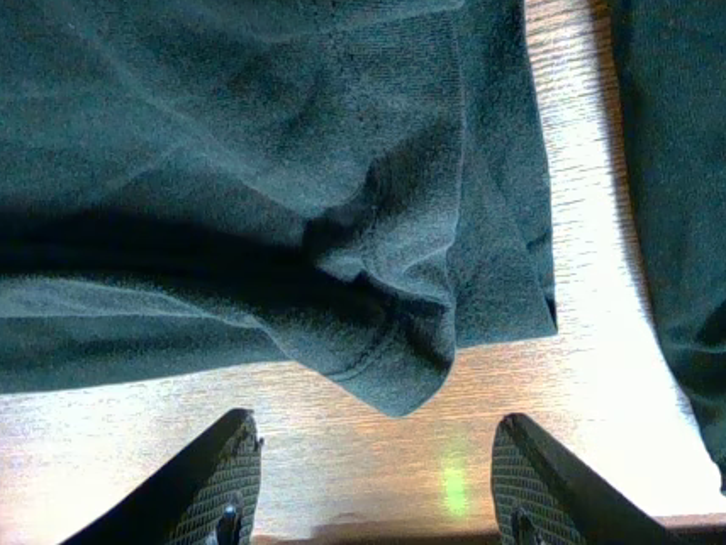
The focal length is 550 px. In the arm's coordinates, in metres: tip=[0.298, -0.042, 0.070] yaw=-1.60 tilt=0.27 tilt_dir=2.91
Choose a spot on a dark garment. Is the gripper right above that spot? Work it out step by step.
Dark garment: pixel (333, 155)
Where the gripper would land: (387, 245)
Gap right in the image ≈ -0.013 m
Gap up in the image ≈ 0.023 m
Image right, in the arm's axes = (cos(yaw), sin(yaw)) = (cos(-1.60), sin(-1.60)) = (-0.029, -1.000)
Image up, in the arm's axes = (-sin(yaw), cos(yaw)) = (1.000, -0.029)
Move = gap right × image right + gap up × image up = -0.013 × (-0.029, -1.000) + 0.023 × (1.000, -0.029) = (0.023, 0.012) m
Target = tip + move = (0.298, -0.042) + (0.023, 0.012) = (0.321, -0.030) m
Length of the move = √(0.023² + 0.012²) = 0.026 m
Lined up (within 0.02 m)? 0.026 ≥ 0.02, so no
